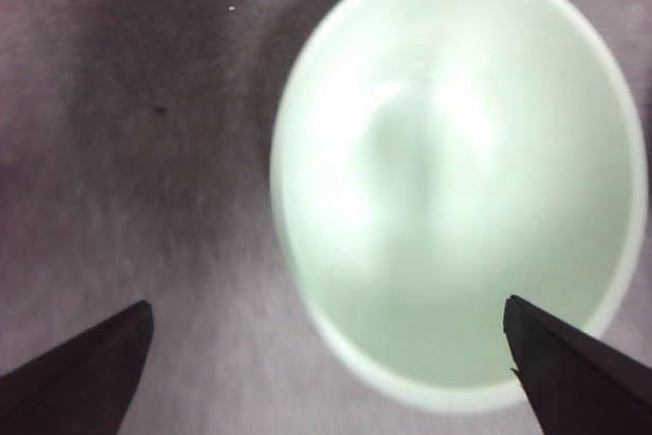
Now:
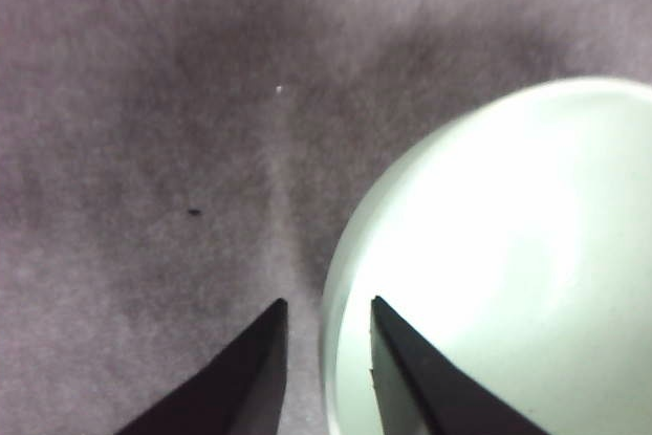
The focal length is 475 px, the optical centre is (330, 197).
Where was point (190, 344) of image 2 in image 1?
[157, 229]
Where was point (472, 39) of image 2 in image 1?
out of view
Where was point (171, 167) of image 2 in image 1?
[139, 69]
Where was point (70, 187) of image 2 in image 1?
[51, 81]
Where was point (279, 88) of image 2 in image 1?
[231, 8]
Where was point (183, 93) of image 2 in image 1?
[150, 7]
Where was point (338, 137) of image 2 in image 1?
[283, 52]
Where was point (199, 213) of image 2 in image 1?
[164, 111]
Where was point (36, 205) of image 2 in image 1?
[20, 96]
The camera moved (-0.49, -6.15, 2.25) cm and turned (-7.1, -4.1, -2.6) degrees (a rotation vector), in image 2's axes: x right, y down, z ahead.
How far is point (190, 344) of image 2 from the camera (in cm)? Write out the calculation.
Same point in image 1: (157, 229)
Lens distortion: small
With the camera's turn undone = (157, 229) rotated by (7.1, 4.1, 2.6) degrees = (195, 163)
Disparity in y = 163 − 344 = -181 px
Pixels from centre = 163 − 197 = -34 px
Depth = (focal length × move down − pixels from centre × move ahead) ÷ disparity = (475 × (-6.15) − (-34) × 2.25) ÷ (-181) = (-2921.25 − (-76.5)) ÷ (-181) = -2844.75 ÷ (-181) = 15.7 cm
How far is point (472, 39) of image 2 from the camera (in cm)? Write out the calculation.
Same point in image 1: out of view, so can't triangulate
Depth ≈ 16.7 cm
